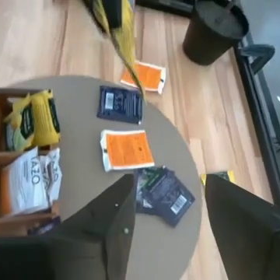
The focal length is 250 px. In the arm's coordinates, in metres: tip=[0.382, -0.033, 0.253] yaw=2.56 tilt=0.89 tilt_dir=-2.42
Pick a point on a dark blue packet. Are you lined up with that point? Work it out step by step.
Dark blue packet: pixel (119, 103)
Where the gripper would land if lowered straight down: (96, 245)
Offset right in the picture ≈ 0.016 m
Offset up in the picture ≈ 0.226 m
Picture right, in the arm's axes = (cos(yaw), sin(yaw)) = (cos(2.56), sin(2.56)) = (-0.836, 0.549)
Picture up, in the arm's axes = (-sin(yaw), cos(yaw)) = (-0.549, -0.836)
Move = offset right × picture right + offset up × picture up = 0.016 × (-0.836, 0.549) + 0.226 × (-0.549, -0.836) = (-0.137, -0.180) m
Goal = tip + move = (0.382, -0.033) + (-0.137, -0.180) = (0.245, -0.213) m
Length of the move = √((-0.137)² + (-0.180)²) = 0.226 m
Lined up (within 0.02 m)? 0.226 ≥ 0.02, so no
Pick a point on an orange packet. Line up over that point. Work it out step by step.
Orange packet: pixel (126, 148)
Where the gripper would land if lowered straight down: (96, 245)
Offset right in the picture ≈ 0.033 m
Offset up in the picture ≈ 0.143 m
Picture right, in the arm's axes = (cos(yaw), sin(yaw)) = (cos(2.56), sin(2.56)) = (-0.836, 0.549)
Picture up, in the arm's axes = (-sin(yaw), cos(yaw)) = (-0.549, -0.836)
Move = offset right × picture right + offset up × picture up = 0.033 × (-0.836, 0.549) + 0.143 × (-0.549, -0.836) = (-0.106, -0.101) m
Goal = tip + move = (0.382, -0.033) + (-0.106, -0.101) = (0.276, -0.134) m
Length of the move = √((-0.106)² + (-0.101)²) = 0.146 m
Lined up before moving (within 0.02 m)? 0.146 ≥ 0.02, so no
